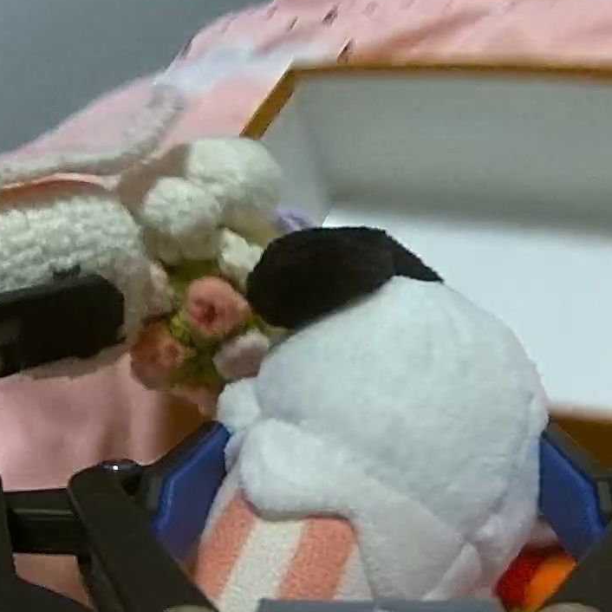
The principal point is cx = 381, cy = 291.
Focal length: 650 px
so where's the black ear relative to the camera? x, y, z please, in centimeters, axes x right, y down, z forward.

[-1.5, -0.1, 12.8]

